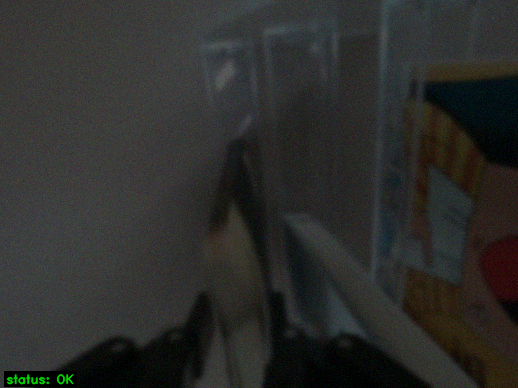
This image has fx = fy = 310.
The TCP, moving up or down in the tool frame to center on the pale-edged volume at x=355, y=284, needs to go 6 millimeters up.
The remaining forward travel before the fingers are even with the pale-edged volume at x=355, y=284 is 13 millimeters.
